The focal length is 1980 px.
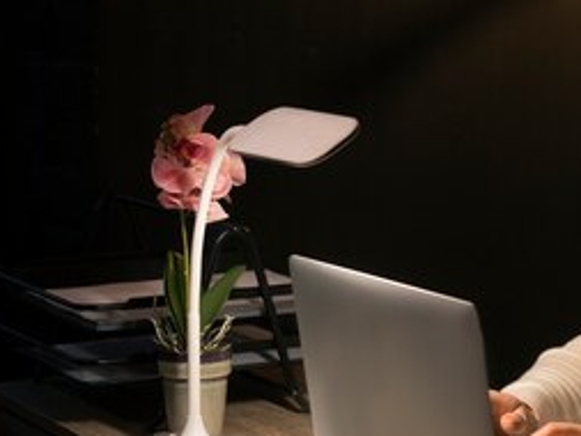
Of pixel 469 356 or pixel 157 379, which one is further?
pixel 157 379

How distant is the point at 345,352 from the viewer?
2.02 metres

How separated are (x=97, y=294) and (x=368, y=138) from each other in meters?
0.76

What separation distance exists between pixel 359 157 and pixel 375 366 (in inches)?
48.1

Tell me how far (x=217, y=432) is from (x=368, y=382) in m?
0.40

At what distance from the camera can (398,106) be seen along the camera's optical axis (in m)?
3.19

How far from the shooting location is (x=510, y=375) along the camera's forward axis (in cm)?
333

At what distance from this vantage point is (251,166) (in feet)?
10.1

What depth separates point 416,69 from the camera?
3197mm

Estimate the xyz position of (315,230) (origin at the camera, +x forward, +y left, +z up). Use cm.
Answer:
(314, -4, -2)

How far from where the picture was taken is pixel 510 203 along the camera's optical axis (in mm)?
3316

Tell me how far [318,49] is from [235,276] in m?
0.77

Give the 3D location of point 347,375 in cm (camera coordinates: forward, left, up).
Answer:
(203, -6, -16)

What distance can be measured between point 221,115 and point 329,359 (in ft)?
3.50

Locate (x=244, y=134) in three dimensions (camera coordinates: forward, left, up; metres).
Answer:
(2.26, 0.05, 0.10)

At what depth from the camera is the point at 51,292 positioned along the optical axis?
2569 millimetres

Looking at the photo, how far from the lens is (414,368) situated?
189 centimetres

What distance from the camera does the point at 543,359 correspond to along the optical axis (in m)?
2.51

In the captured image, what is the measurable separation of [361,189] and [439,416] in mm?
1312

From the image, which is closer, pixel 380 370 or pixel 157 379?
pixel 380 370
